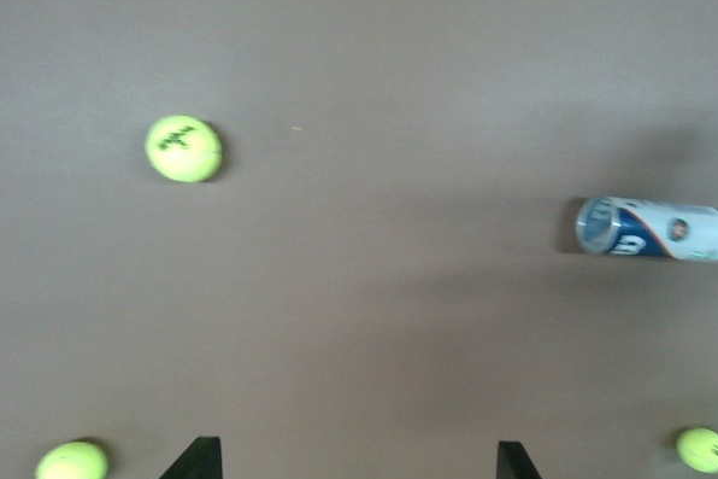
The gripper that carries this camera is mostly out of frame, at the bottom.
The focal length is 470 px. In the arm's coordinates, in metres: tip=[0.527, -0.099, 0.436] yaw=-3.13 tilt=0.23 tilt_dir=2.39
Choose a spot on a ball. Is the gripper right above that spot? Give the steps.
Ball: at (183, 149)
Spot straight below the gripper: (323, 257)
Error right in the image: about -0.137 m
Error up in the image: about 0.129 m
Image right, in the arm's axes = (cos(yaw), sin(yaw)) = (cos(-3.13), sin(-3.13)) = (-1.000, -0.012)
Image up, in the arm's axes = (-sin(yaw), cos(yaw)) = (0.012, -1.000)
Move = error right * image right + error up * image up = -0.137 * (-1.000, -0.012) + 0.129 * (0.012, -1.000) = (0.139, -0.127) m
Goal = tip + move = (0.527, -0.099) + (0.139, -0.127) = (0.666, -0.226) m
Length of the move = sqrt(0.139^2 + (-0.127)^2) = 0.188 m
Lined up (within 0.02 m)? 0.188 >= 0.02, so no
